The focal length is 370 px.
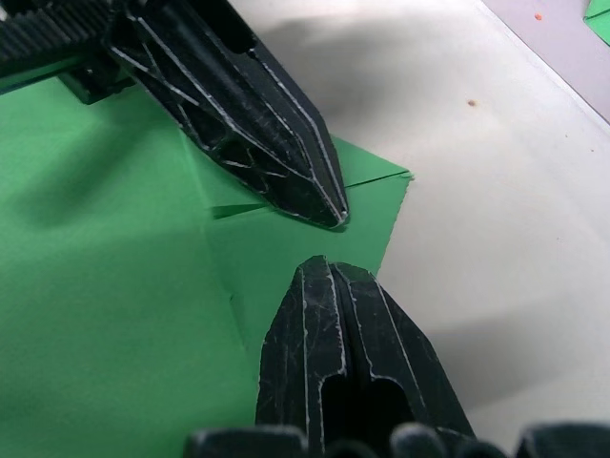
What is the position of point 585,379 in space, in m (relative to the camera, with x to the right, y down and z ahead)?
(0.084, 0.046, 0.110)

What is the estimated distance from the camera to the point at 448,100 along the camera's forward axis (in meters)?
0.159

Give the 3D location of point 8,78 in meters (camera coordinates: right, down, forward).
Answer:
(-0.068, -0.034, 0.084)

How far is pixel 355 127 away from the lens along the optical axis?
0.138 meters

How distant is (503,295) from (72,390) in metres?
0.122

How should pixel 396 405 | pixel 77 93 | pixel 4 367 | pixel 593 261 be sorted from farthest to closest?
pixel 593 261 > pixel 77 93 > pixel 4 367 > pixel 396 405

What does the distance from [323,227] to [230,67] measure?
52mm

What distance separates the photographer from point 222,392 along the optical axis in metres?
0.089

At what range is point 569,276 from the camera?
5.01 inches

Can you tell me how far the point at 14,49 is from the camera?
0.272 ft

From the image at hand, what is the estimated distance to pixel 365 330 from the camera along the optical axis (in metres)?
0.066

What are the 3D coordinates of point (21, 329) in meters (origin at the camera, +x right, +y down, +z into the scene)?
(-0.069, 0.025, 0.089)

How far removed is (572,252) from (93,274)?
156 millimetres

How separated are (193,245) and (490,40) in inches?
7.35

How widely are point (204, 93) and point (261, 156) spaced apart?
20 mm

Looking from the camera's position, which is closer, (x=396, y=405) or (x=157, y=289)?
(x=396, y=405)

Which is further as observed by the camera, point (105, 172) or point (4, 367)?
point (105, 172)

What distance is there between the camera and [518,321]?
0.114 meters

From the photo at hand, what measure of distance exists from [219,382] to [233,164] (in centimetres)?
5.5

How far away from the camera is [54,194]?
0.104 meters

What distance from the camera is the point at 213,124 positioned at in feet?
0.307

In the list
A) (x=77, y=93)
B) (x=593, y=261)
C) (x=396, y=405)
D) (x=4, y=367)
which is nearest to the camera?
(x=396, y=405)

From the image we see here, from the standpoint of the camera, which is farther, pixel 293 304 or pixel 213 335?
pixel 213 335
